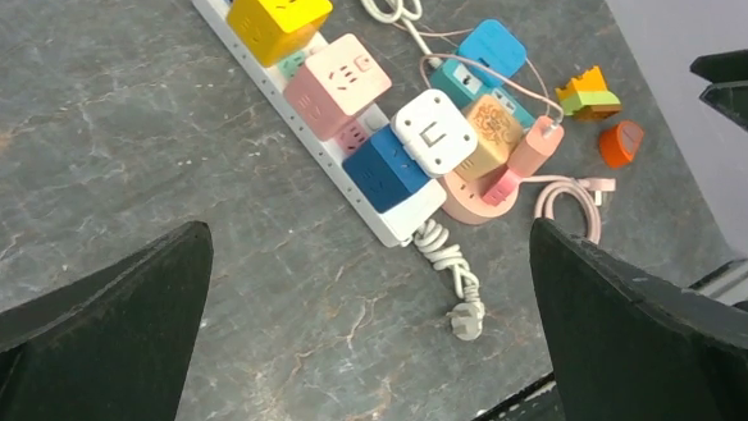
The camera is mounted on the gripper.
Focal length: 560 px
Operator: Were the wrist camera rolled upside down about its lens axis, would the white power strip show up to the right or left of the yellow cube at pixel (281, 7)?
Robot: left
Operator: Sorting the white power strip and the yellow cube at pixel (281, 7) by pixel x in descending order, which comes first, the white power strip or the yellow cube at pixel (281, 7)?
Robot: the white power strip
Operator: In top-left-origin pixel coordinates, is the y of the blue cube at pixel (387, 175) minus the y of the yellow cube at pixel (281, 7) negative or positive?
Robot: positive
